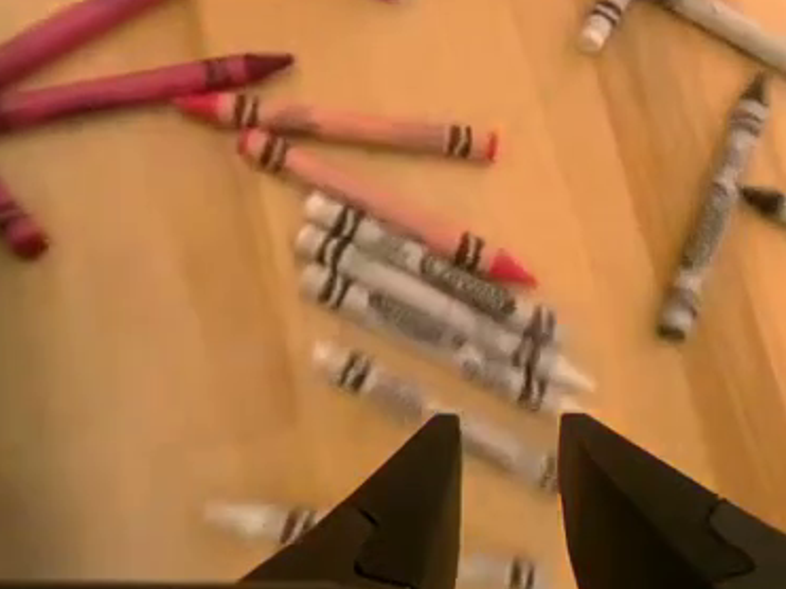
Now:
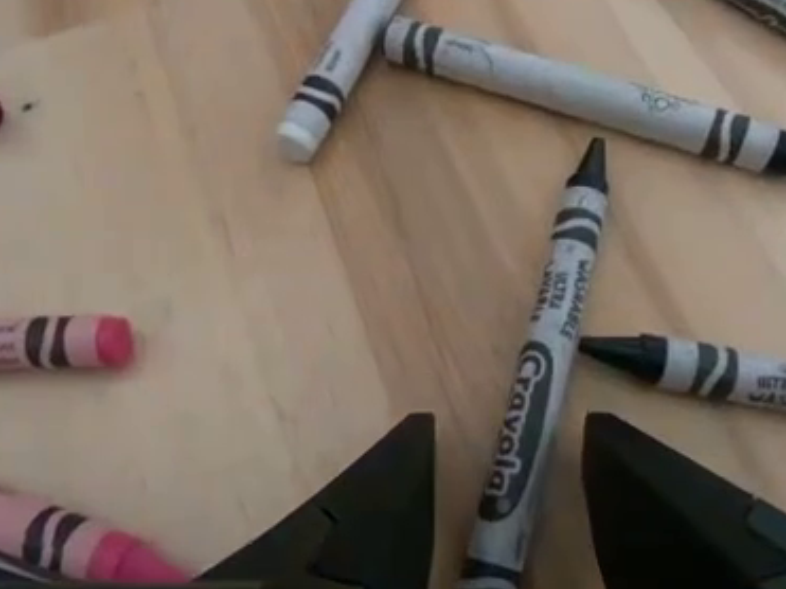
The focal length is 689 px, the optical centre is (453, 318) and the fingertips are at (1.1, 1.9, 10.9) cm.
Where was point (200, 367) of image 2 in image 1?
[532, 169]
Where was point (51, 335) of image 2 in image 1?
[464, 138]
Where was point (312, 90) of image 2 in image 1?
[605, 9]
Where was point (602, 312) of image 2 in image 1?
[753, 175]
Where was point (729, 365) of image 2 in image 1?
out of view
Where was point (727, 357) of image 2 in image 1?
out of view
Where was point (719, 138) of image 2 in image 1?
out of view
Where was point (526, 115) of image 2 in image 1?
[723, 48]
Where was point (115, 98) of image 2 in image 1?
out of view
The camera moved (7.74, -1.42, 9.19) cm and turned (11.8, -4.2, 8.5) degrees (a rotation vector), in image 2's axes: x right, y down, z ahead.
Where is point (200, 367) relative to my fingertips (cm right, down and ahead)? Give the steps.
In image 1: (532, 169)
Lens distortion: small
Without the rotation = (532, 169) rotated by (-11.8, 4.2, -8.5) degrees = (569, 298)
Shift in x = 569 - 200 = 369 px
Pixels from centre = 569 - 453 = 116 px
Depth = (focal length * move right - pixels from centre * move ahead) / shift = (689 * 7.74 - 116 * 9.19) / 369 = (5332.86 - 1066.04) / 369 = 4266.82 / 369 = 11.6 cm
Right of the camera = (x - centre x) * depth / focal length = (200 - 453) * 11.6 / 689 = -4.3 cm
Down from the camera = (y - centre y) * depth / focal length = (367 - 318) * 11.6 / 689 = 0.8 cm
From the fingertips = (right, down, depth) - fingertips = (-4.3, 0.8, 11.6) - (1.1, 1.9, 10.9) = (-5.4, -1.1, 0.7) cm
Between the fingers? no
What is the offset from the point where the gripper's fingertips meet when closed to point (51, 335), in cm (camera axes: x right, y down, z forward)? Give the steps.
In image 1: (464, 138)
Lens distortion: small
Without the rotation = (464, 138) rotated by (-11.8, 4.2, -8.5) degrees = (498, 280)
Shift in x = 498 - 51 = 447 px
Pixels from centre = 498 - 453 = 45 px
Depth = (focal length * move right - pixels from centre * move ahead) / shift = (689 * 7.74 - 45 * 9.19) / 447 = (5332.86 - 413.55) / 447 = 4919.31 / 447 = 11.0 cm
Right of the camera = (x - centre x) * depth / focal length = (51 - 453) * 11.0 / 689 = -6.4 cm
Down from the camera = (y - centre y) * depth / focal length = (335 - 318) * 11.0 / 689 = 0.3 cm
From the fingertips = (right, down, depth) - fingertips = (-6.4, 0.3, 11.0) - (1.1, 1.9, 10.9) = (-7.5, -1.6, 0.1) cm
Between the fingers? no
